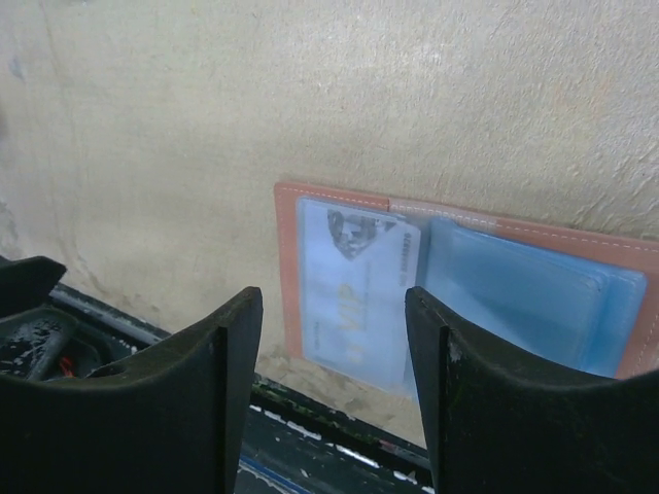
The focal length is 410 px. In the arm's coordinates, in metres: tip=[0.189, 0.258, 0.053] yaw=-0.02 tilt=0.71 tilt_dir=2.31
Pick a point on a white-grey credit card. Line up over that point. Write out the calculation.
White-grey credit card: pixel (357, 252)
Spot straight below the gripper: (372, 263)
Error right in the image ≈ -0.007 m
Error up in the image ≈ 0.004 m
Image right, in the arm's axes = (cos(yaw), sin(yaw)) = (cos(-0.02), sin(-0.02)) = (1.000, -0.020)
Image up, in the arm's axes = (-sin(yaw), cos(yaw)) = (0.020, 1.000)
Move = error right × image right + error up × image up = -0.007 × (1.000, -0.020) + 0.004 × (0.020, 1.000) = (-0.007, 0.004) m
New position = tip + move = (0.189, 0.258) + (-0.007, 0.004) = (0.182, 0.262) m
Distance to move = √((-0.007)² + 0.004²) = 0.008 m
Lined up to begin with (within 0.02 m)? 0.008 < 0.02, so yes
